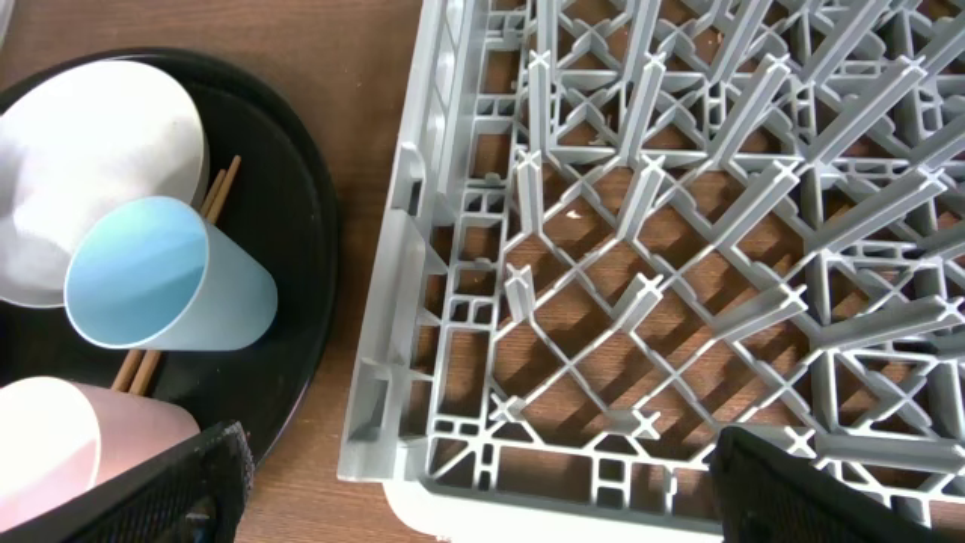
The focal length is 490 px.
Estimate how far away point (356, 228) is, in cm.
32.4
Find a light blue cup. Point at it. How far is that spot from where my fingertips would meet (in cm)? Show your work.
Where the fingertips would meet: at (477, 450), depth: about 9.5 cm
Light blue cup: at (169, 291), depth: about 28.4 cm
Forward = object depth - fingertip depth = 28.4 - 9.5 = 18.9 cm
Right of the fingertips: about -18.0 cm
Down from the fingertips: about -2.2 cm
Straight-line distance = sqrt(forward^2 + right^2 + down^2) = sqrt(18.9^2 + (-18.0)^2 + (-2.2)^2) = 26.2 cm
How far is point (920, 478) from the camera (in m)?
0.236
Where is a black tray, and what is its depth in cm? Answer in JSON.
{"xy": [243, 385], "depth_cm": 29.9}
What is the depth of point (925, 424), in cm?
23.5
